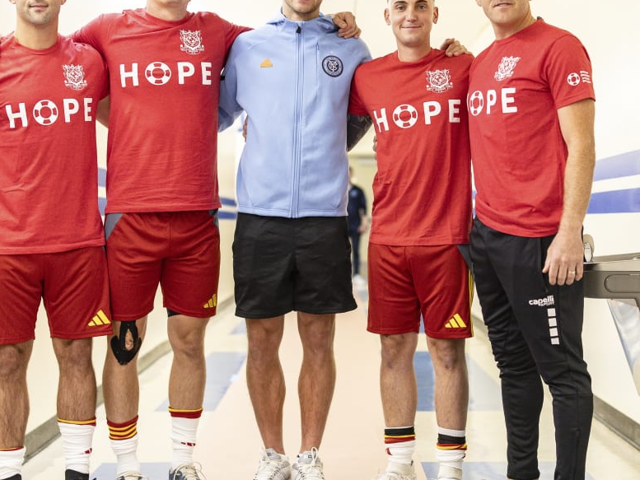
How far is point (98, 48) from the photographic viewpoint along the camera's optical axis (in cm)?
279

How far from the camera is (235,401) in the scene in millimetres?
4545

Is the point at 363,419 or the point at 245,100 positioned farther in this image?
the point at 363,419

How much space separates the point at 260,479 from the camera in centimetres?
284

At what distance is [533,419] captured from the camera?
2.72 meters

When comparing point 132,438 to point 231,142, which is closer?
point 132,438

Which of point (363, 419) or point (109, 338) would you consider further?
point (363, 419)

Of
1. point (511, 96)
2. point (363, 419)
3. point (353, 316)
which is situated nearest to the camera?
point (511, 96)

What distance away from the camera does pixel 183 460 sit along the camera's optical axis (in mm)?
2899

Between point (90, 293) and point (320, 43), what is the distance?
45.5 inches

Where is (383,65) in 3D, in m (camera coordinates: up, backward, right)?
(0.60, -2.79, 0.22)

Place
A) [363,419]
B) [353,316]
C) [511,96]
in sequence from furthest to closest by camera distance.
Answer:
[353,316]
[363,419]
[511,96]

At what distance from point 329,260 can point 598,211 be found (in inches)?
77.7

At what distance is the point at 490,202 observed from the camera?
8.56 feet

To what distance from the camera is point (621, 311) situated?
295 centimetres

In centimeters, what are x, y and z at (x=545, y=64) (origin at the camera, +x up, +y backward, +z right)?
(54, -251, 70)

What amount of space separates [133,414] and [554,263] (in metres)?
1.48

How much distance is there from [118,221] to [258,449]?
1338 millimetres

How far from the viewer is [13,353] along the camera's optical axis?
8.75 feet

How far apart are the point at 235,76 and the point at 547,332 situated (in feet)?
4.48

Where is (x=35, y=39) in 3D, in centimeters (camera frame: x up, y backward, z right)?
(66, -264, -93)

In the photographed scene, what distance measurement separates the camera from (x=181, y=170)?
107 inches

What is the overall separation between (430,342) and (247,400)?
6.49 ft
